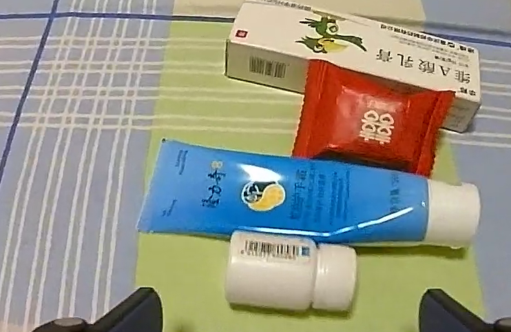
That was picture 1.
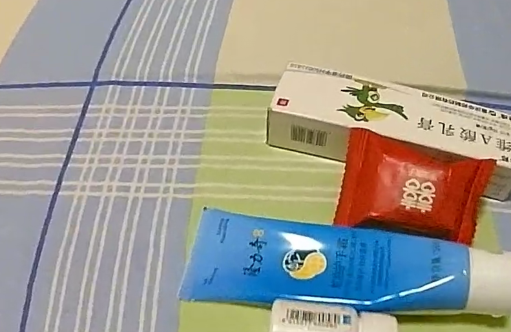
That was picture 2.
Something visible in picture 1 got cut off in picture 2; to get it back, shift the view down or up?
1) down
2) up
1)
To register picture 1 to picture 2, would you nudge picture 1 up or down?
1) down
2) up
1)
